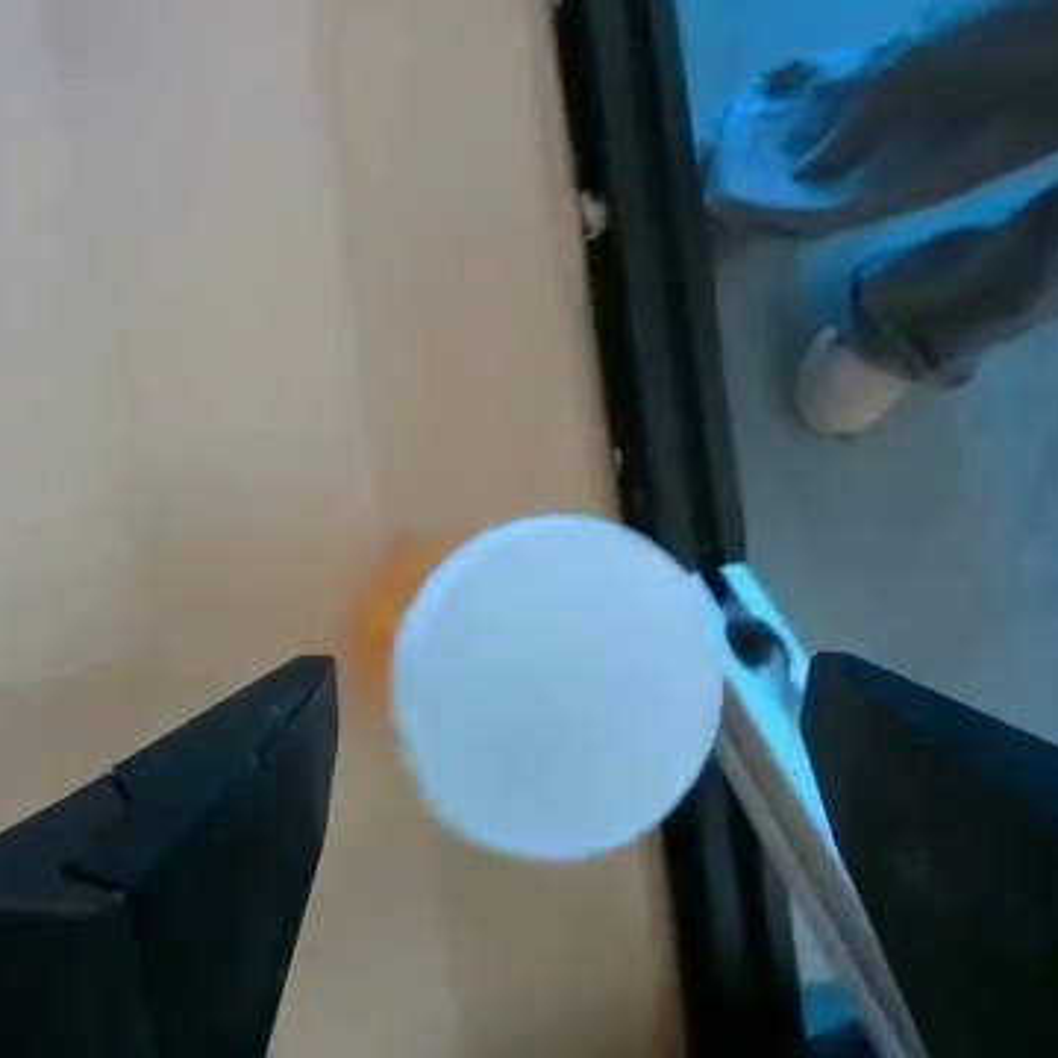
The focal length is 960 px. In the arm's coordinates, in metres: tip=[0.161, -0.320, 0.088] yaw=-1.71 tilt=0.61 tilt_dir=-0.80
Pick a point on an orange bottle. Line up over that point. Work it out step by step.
Orange bottle: pixel (551, 683)
Going straight down, the gripper lands at: (517, 701)
Gap right in the picture ≈ 0.005 m
Gap up in the picture ≈ 0.002 m
Picture right, in the arm's axes = (cos(yaw), sin(yaw)) = (cos(-1.71), sin(-1.71)) = (-0.139, -0.990)
Picture up, in the arm's axes = (-sin(yaw), cos(yaw)) = (0.990, -0.139)
Move = gap right · picture right + gap up · picture up = 0.005 · (-0.139, -0.990) + 0.002 · (0.990, -0.139) = (0.001, -0.005) m
Target = tip + move = (0.161, -0.320) + (0.001, -0.005) = (0.162, -0.325) m
Length of the move = √(0.001² + (-0.005)²) = 0.005 m
Lined up to begin with (within 0.02 m)? 0.005 < 0.02, so yes
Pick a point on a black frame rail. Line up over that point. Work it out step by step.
Black frame rail: pixel (656, 442)
Going straight down, the gripper lands at: (517, 701)
Gap right in the picture ≈ 0.059 m
Gap up in the picture ≈ 0.050 m
Picture right, in the arm's axes = (cos(yaw), sin(yaw)) = (cos(-1.71), sin(-1.71)) = (-0.139, -0.990)
Picture up, in the arm's axes = (-sin(yaw), cos(yaw)) = (0.990, -0.139)
Move = gap right · picture right + gap up · picture up = 0.059 · (-0.139, -0.990) + 0.050 · (0.990, -0.139) = (0.041, -0.065) m
Target = tip + move = (0.161, -0.320) + (0.041, -0.065) = (0.202, -0.385) m
Length of the move = √(0.041² + (-0.065)²) = 0.077 m
Lined up to begin with (within 0.02 m)? 0.077 ≥ 0.02, so no
